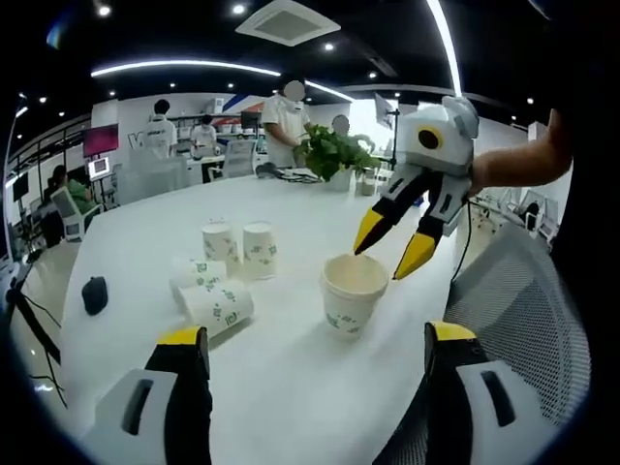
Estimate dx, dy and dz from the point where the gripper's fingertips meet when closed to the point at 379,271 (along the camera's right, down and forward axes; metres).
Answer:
(0.077, -0.005, 0.100)

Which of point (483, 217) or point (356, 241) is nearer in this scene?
point (356, 241)

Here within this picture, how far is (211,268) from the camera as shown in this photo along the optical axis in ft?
0.86

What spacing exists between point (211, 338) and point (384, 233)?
0.822ft

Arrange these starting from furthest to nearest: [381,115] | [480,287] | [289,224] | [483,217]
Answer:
[483,217], [381,115], [289,224], [480,287]

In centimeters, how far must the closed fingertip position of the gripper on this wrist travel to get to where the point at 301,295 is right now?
19.3

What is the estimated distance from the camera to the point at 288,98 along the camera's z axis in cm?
147.3

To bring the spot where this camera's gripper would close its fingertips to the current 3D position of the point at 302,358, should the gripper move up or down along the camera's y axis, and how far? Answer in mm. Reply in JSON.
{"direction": "down", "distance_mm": 98}

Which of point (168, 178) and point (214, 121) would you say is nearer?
point (168, 178)

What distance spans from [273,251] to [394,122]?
2.55m

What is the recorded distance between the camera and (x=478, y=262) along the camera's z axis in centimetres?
29.7

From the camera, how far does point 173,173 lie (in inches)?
35.03

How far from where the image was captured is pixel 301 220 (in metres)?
0.59

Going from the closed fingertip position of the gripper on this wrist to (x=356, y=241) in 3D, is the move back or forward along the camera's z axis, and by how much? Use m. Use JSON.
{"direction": "forward", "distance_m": 0.088}

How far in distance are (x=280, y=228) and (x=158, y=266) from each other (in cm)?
32.2

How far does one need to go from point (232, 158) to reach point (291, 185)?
1.62 meters

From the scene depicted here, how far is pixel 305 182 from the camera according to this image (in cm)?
108.3

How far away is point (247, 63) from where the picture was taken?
10.074ft

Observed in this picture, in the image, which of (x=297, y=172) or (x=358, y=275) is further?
(x=297, y=172)

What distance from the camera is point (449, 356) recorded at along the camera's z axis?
63 millimetres

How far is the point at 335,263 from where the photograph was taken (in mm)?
237

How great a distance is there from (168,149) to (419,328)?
8.548 ft

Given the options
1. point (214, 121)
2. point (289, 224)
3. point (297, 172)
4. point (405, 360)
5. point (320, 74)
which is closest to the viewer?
point (405, 360)

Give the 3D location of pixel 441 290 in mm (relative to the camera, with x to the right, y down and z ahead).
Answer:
(237, 109, 321)

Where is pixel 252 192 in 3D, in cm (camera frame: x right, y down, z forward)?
(-27.7, -17.6, 87.4)

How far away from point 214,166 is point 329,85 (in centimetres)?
425.7

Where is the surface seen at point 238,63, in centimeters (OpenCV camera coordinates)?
(-149.7, -332.6, 282.1)
